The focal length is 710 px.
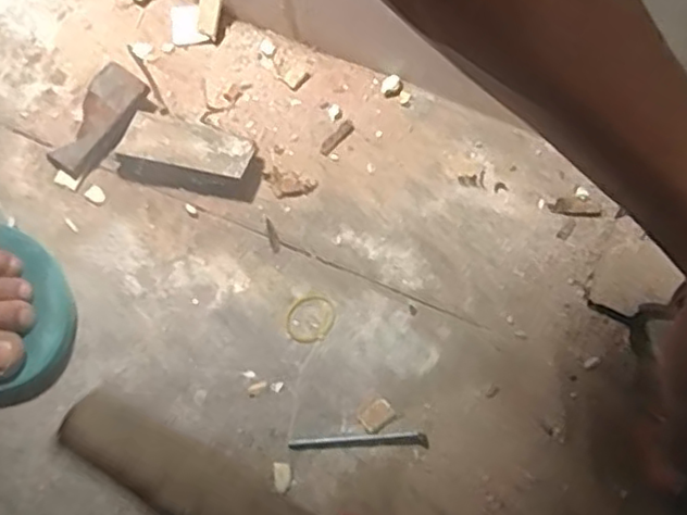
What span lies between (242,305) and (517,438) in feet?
0.584

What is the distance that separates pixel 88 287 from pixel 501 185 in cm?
27.1

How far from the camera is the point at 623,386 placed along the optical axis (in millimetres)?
404

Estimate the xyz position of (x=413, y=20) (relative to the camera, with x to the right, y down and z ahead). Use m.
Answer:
(0.026, -0.089, 0.268)

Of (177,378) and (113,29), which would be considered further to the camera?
(113,29)

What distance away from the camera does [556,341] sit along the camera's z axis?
418mm

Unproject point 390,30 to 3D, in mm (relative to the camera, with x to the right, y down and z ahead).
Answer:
(31, -148, 464)

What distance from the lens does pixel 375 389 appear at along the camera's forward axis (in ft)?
1.342

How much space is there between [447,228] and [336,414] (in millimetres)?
138

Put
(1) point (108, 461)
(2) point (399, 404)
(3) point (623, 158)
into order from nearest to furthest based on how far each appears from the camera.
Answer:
(3) point (623, 158), (1) point (108, 461), (2) point (399, 404)

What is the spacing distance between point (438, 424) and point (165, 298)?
182 millimetres

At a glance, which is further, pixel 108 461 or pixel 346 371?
pixel 346 371

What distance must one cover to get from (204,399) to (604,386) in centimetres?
22.9

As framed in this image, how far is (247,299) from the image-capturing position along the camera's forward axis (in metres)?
0.437

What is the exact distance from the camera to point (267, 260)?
1.475 feet

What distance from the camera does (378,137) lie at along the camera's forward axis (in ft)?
1.584

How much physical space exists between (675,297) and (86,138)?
1.274ft

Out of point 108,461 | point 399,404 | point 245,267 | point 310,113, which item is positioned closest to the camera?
point 108,461

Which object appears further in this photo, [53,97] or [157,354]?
[53,97]

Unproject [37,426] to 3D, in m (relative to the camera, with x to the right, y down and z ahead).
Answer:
(-0.176, 0.097, 0.410)

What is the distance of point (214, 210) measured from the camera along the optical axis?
0.468 metres

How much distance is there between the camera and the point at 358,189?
1.536 feet

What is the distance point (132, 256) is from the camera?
0.454 metres
